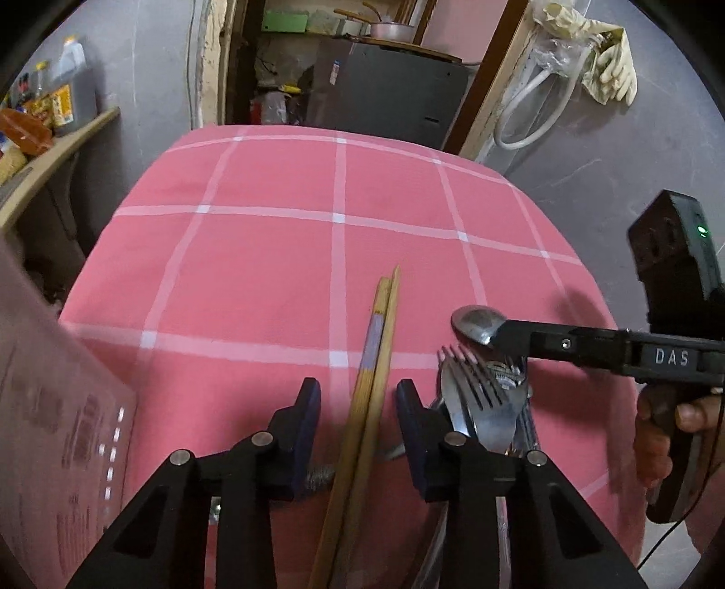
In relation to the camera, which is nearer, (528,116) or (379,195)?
(379,195)

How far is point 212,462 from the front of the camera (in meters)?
0.067

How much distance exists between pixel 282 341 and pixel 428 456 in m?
0.090

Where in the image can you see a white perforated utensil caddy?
(55, 431)

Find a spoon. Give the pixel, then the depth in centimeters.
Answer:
(474,320), 15.4 centimeters

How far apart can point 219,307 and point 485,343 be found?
148 mm

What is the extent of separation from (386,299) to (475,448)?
103 millimetres

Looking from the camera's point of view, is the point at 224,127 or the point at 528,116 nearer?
the point at 224,127

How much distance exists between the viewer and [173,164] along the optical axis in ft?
0.625

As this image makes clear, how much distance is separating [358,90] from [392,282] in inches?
37.33

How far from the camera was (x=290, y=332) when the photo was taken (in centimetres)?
13.9

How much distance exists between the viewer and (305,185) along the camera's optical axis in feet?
0.651

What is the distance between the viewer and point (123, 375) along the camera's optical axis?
0.333ft

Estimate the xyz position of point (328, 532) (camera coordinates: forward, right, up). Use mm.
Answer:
(84, -11, -84)

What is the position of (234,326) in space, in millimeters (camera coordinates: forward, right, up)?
(133, -63, -6)

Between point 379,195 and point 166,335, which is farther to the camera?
point 379,195

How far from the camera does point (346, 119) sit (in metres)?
0.836

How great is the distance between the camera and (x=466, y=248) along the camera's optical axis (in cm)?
20.4

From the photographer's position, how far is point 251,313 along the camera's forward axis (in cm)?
13.9

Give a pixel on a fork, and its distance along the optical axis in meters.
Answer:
[476,394], 0.120 meters

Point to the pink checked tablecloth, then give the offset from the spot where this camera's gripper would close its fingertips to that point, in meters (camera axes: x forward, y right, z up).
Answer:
(272, 254), offset (0.032, -0.052, 0.072)
